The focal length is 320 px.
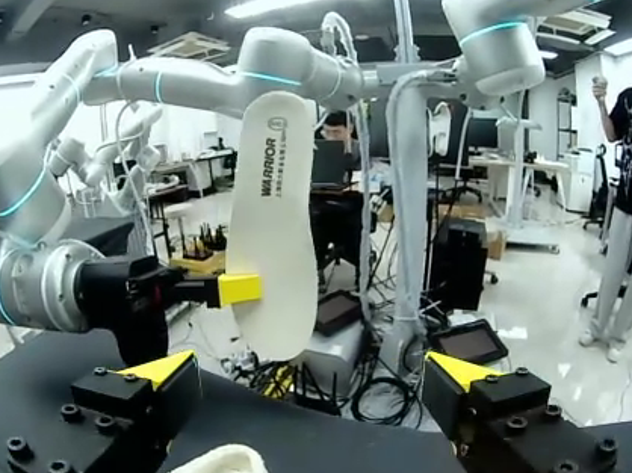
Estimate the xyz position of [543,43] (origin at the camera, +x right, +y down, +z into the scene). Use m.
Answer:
(3.693, -3.174, 3.478)

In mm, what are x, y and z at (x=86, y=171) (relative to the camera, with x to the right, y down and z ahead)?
(-981, -286, 1097)

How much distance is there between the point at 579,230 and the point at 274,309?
4407 millimetres

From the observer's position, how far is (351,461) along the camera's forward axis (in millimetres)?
253

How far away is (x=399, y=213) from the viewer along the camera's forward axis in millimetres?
921

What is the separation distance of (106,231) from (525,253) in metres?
3.235

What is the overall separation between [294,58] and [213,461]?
58.8 cm

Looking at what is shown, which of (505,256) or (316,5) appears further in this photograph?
(316,5)

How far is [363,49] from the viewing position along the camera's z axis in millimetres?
4778

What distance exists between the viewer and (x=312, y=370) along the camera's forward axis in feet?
3.603

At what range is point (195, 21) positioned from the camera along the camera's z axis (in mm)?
4040

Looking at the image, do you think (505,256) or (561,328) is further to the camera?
(505,256)

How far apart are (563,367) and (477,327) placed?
28.75 inches

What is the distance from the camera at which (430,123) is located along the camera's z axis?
0.882m

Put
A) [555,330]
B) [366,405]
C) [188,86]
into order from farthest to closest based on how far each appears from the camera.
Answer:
[555,330], [366,405], [188,86]

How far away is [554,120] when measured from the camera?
4.016 meters

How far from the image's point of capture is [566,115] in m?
3.800

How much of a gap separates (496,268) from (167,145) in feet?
18.497

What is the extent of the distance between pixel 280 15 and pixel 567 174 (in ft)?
16.169

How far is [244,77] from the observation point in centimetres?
49.4

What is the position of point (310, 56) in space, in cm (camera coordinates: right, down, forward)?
(-0.9, -34.3, 54.1)

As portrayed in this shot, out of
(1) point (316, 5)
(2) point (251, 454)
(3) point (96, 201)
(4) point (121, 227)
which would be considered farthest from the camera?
(1) point (316, 5)
